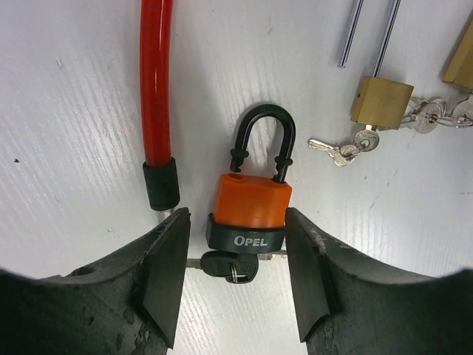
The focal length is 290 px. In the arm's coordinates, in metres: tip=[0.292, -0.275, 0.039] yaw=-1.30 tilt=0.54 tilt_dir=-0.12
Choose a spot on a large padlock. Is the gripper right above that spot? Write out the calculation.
Large padlock: pixel (245, 225)
Going straight down, the gripper lands at: (233, 206)
Error right in the picture ≈ 0.007 m
Error up in the picture ≈ -0.011 m
Picture right, in the arm's axes = (cos(yaw), sin(yaw)) = (cos(-1.30), sin(-1.30)) = (0.267, -0.964)
Picture up, in the arm's axes = (-sin(yaw), cos(yaw)) = (0.964, 0.267)
Move = error right · picture right + error up · picture up = 0.007 · (0.267, -0.964) + (-0.011) · (0.964, 0.267) = (-0.009, -0.010) m
New position = tip + move = (0.292, -0.275) + (-0.009, -0.010) = (0.283, -0.285) m
Length of the move = √((-0.009)² + (-0.010)²) = 0.013 m
Lined up (within 0.02 m)? 0.013 < 0.02, so yes
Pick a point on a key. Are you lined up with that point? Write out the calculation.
Key: pixel (345, 154)
Going straight down, the gripper lands at: (233, 206)
Error right in the picture ≈ 0.076 m
Error up in the picture ≈ 0.018 m
Picture right, in the arm's axes = (cos(yaw), sin(yaw)) = (cos(-1.30), sin(-1.30)) = (0.267, -0.964)
Picture up, in the arm's axes = (-sin(yaw), cos(yaw)) = (0.964, 0.267)
Move = error right · picture right + error up · picture up = 0.076 · (0.267, -0.964) + 0.018 · (0.964, 0.267) = (0.038, -0.068) m
New position = tip + move = (0.292, -0.275) + (0.038, -0.068) = (0.330, -0.343) m
Length of the move = √(0.038² + (-0.068)²) = 0.078 m
Lined up (within 0.02 m)? 0.078 ≥ 0.02, so no
